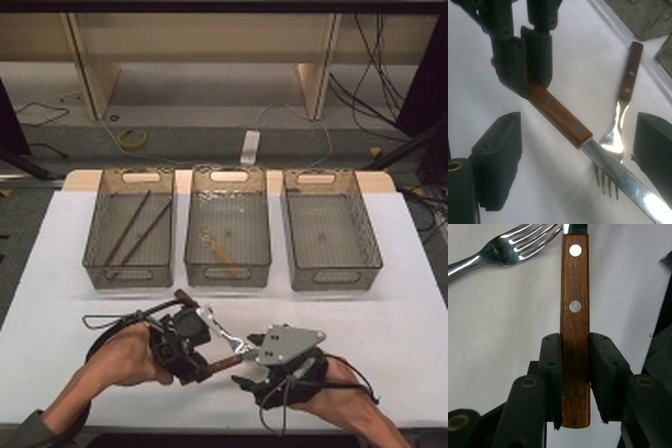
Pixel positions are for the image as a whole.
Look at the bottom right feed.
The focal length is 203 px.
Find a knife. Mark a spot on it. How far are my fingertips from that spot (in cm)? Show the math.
Where the fingertips would meet: pixel (575, 349), depth ≈ 11.4 cm
Knife: pixel (575, 294), depth ≈ 9.1 cm
Forward = object depth − fingertip depth = 9.1 − 11.4 = -2.3 cm
Right of the fingertips ≈ -0.2 cm
Down from the fingertips ≈ -2.6 cm
Distance = √(forward² + right² + down²) = √((-2.3)² + (-0.2)² + (-2.6)²) = 3.5 cm
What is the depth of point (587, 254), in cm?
9.0
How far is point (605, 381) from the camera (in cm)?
6.7
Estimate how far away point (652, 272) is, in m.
0.168
